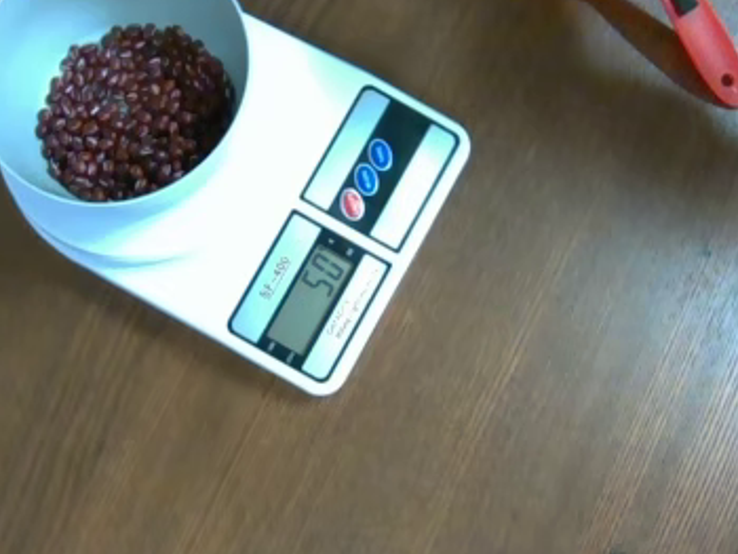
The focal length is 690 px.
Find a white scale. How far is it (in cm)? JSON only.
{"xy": [313, 211], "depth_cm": 33.6}
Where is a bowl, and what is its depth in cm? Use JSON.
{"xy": [60, 7], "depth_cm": 31.1}
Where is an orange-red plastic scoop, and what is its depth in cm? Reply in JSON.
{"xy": [698, 24], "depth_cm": 33.9}
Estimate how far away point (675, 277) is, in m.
0.339
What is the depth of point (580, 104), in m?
0.355
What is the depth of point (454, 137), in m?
0.341
